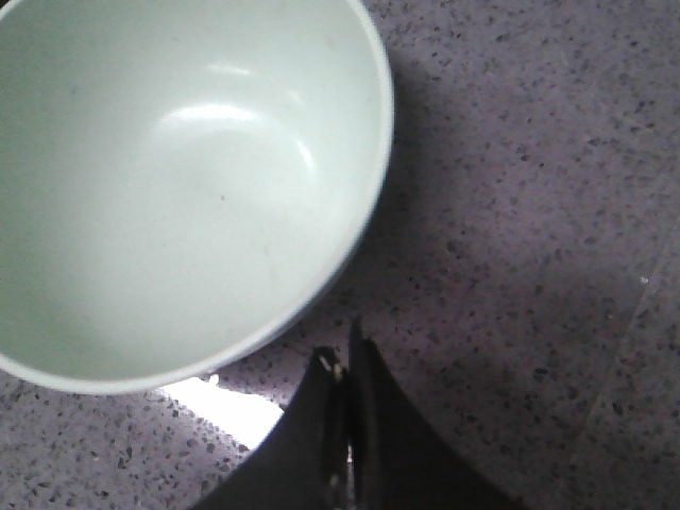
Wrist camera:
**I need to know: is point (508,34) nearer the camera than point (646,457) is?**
no

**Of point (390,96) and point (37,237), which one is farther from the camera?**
point (37,237)

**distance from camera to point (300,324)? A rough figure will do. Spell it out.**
seventeen centimetres

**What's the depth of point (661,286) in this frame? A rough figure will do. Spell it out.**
sixteen centimetres

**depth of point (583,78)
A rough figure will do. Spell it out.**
eighteen centimetres

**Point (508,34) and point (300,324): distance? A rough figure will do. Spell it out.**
thirteen centimetres

